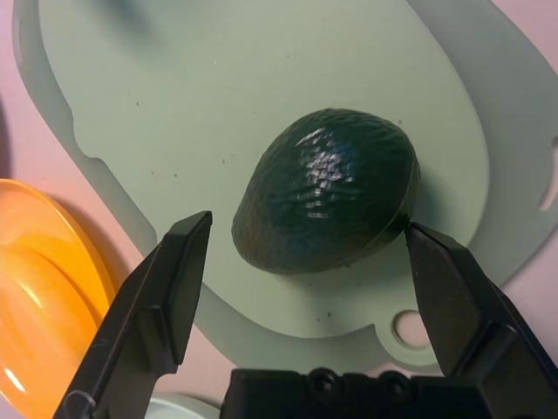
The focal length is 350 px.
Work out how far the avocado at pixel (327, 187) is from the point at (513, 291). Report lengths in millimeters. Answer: about 102 mm
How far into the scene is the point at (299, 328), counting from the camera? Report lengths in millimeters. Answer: about 200 mm
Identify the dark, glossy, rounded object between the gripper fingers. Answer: It looks like an avocado, possibly a toy one.
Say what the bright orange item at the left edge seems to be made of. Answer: Shiny plastic
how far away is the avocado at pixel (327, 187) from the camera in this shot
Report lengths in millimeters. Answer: about 120 mm
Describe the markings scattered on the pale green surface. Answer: Small dark specks
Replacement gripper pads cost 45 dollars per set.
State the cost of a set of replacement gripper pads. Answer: 45 dollars
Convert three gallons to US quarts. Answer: 12 quarts
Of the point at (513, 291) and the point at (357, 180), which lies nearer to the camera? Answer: the point at (357, 180)
